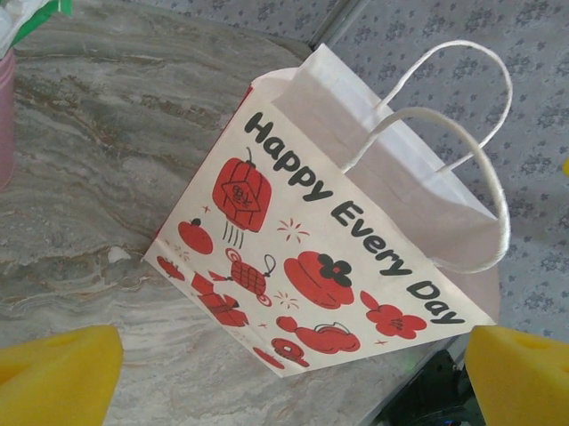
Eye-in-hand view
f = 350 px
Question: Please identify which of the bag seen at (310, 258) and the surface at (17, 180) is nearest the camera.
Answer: The bag seen at (310, 258)

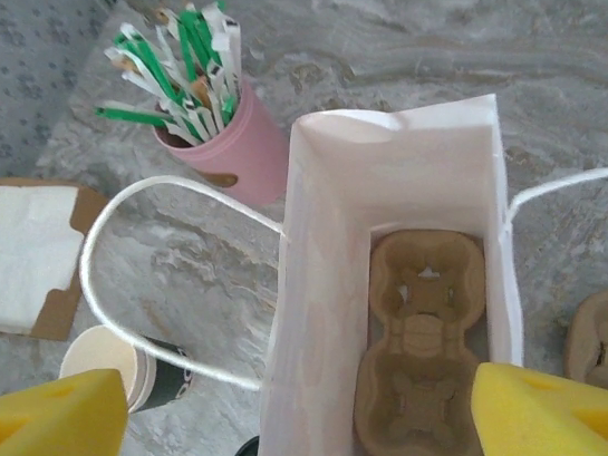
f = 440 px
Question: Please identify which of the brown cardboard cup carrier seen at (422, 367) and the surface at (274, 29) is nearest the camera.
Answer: The brown cardboard cup carrier seen at (422, 367)

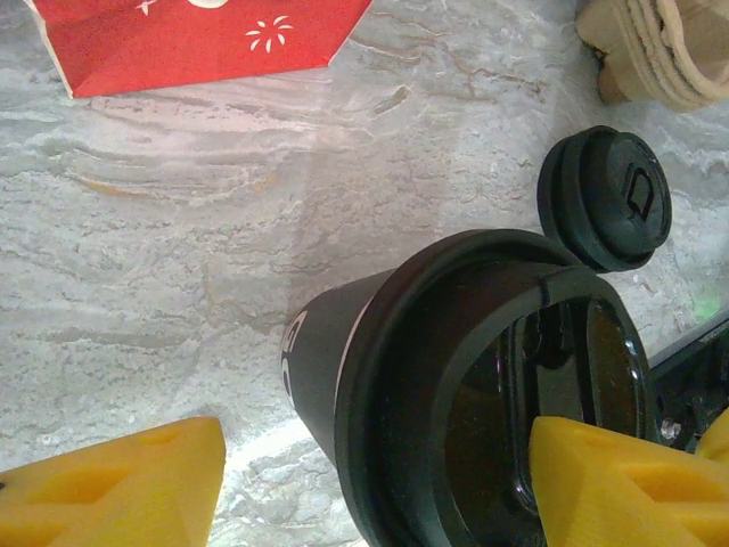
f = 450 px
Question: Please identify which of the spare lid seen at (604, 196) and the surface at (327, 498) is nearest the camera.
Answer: The surface at (327, 498)

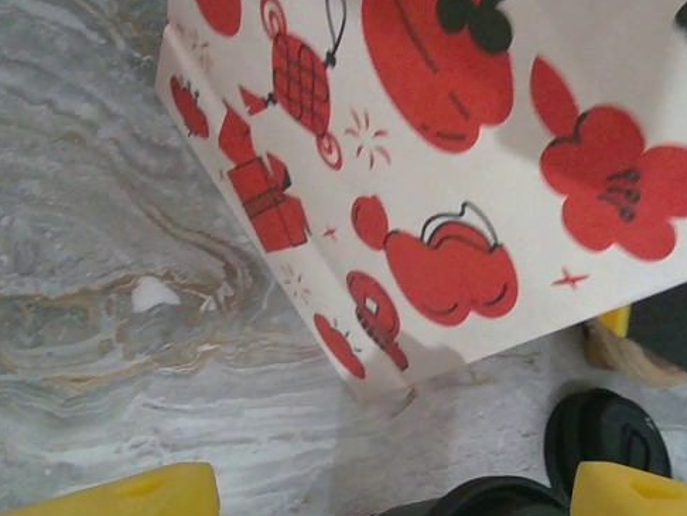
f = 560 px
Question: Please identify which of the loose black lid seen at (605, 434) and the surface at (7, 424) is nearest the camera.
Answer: The surface at (7, 424)

